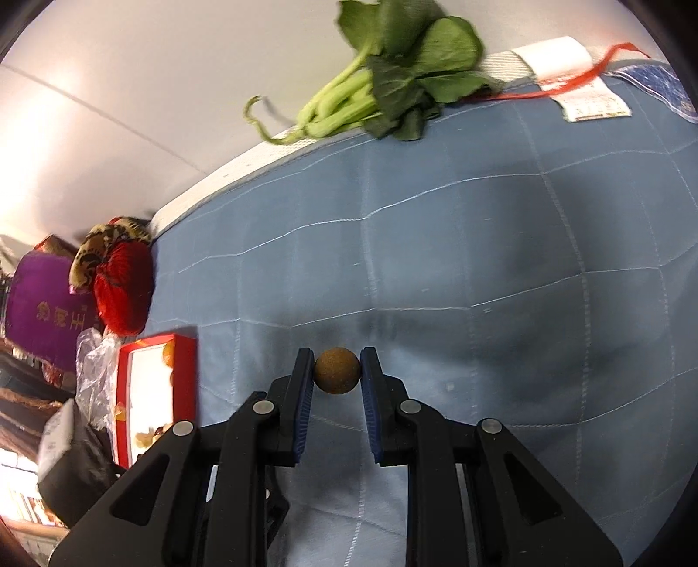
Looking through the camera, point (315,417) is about 16.9cm away.
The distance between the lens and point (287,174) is 24.4cm.
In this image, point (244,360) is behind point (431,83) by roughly 6.8cm.
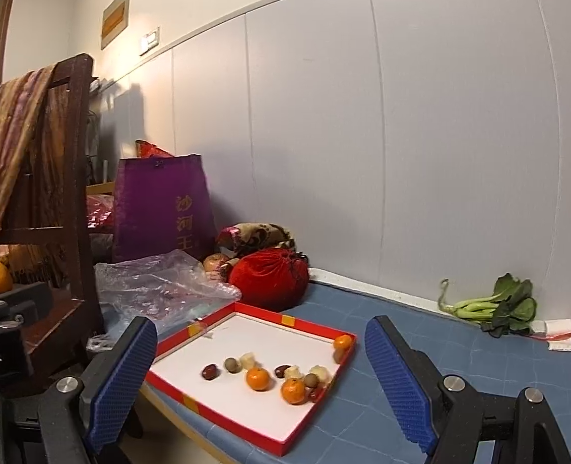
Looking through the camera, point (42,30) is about 156.7cm away.
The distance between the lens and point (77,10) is 161.6cm.
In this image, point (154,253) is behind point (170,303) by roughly 10.8cm.
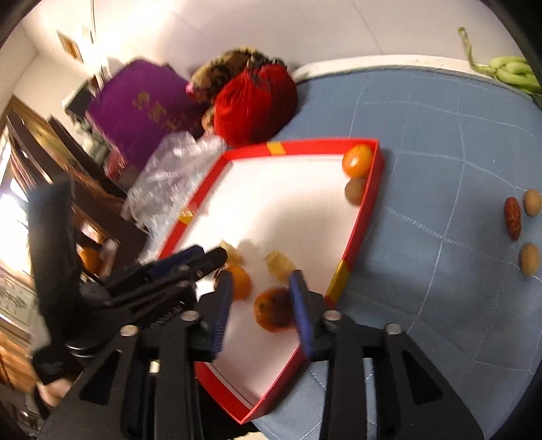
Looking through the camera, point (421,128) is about 14.9cm away.
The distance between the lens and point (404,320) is 10.5cm.
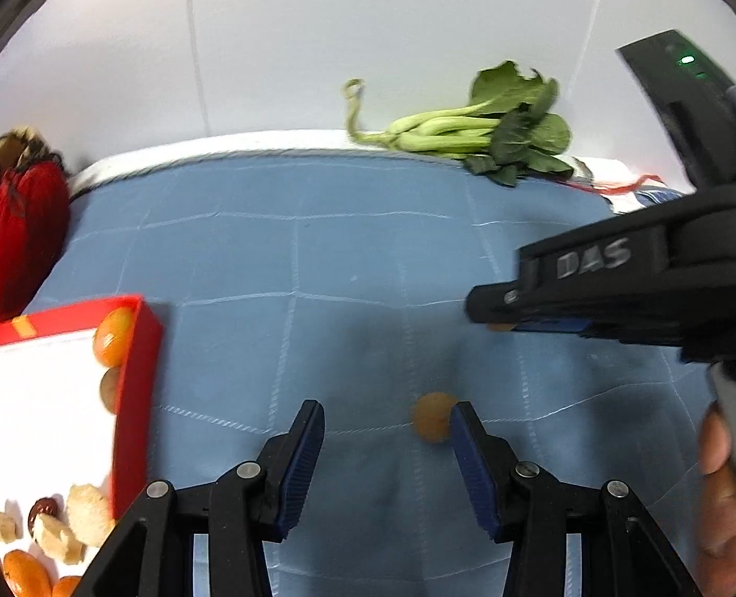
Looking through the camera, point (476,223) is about 22.5cm away.
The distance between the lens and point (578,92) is 24.4cm.
